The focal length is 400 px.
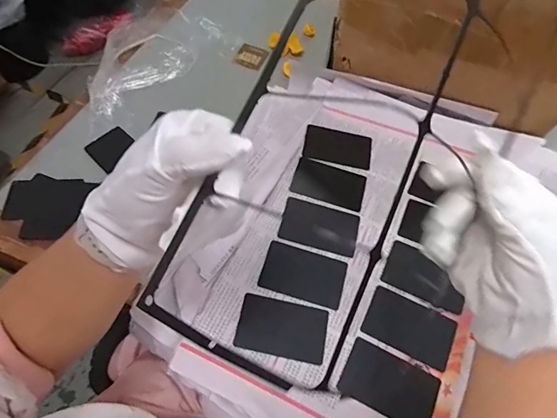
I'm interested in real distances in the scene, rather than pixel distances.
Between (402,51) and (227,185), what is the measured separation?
1.203 feet

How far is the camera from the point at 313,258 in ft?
1.394

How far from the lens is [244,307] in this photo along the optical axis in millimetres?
390

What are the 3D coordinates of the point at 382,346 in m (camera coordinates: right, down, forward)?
(0.101, 0.133, 0.386)

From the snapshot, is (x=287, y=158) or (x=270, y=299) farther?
(x=287, y=158)

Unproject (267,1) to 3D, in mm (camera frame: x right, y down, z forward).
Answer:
(-18, -341, 654)

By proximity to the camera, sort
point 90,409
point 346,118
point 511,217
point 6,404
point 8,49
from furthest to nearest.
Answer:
point 8,49, point 346,118, point 90,409, point 6,404, point 511,217

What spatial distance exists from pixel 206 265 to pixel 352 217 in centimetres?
17.2

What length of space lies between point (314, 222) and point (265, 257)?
70 millimetres

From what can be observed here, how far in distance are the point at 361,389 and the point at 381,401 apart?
2.0 centimetres

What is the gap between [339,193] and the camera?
46.8 cm

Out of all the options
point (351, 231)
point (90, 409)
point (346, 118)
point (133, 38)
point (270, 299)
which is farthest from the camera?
point (133, 38)

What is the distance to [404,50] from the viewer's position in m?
0.470

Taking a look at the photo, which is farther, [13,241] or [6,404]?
[13,241]

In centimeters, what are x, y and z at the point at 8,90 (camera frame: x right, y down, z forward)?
(-91.0, -39.9, 134.7)

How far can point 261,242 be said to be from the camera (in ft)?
1.388

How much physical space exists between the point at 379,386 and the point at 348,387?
2.9cm

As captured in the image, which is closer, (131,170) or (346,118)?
(131,170)

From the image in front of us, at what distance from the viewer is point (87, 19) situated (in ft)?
4.885

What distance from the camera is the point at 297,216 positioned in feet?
1.463

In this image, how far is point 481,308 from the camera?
0.857ft

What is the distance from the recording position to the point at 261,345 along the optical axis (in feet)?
1.224

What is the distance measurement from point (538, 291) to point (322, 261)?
0.722 feet
